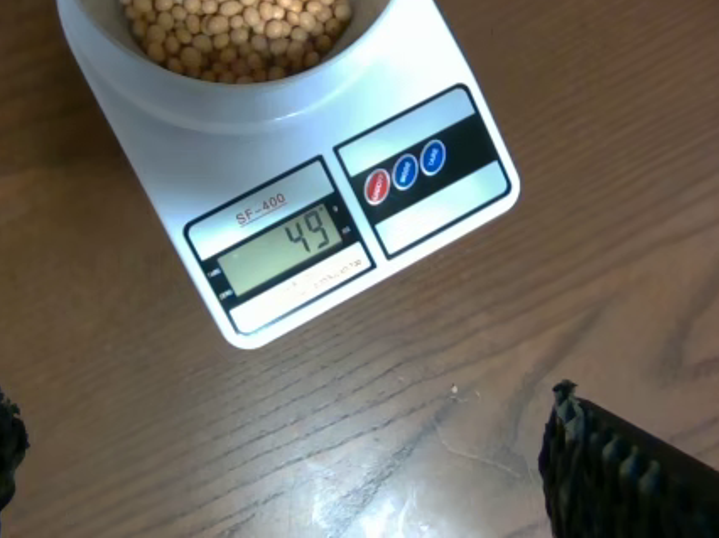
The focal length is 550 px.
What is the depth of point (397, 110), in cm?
24.1
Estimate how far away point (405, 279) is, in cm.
26.0
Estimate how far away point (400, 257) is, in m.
0.245
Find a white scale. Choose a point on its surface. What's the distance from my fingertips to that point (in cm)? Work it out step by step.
Where the fingertips would meet: at (280, 428), depth ≈ 9.5 cm
White scale: at (306, 208), depth ≈ 23.7 cm
Ahead = object depth - fingertip depth = 23.7 - 9.5 = 14.2 cm
Right of the fingertips ≈ 1.0 cm
Down from the fingertips ≈ -4.5 cm
Distance = √(ahead² + right² + down²) = √(14.2² + 1.0² + (-4.5)²) = 14.9 cm
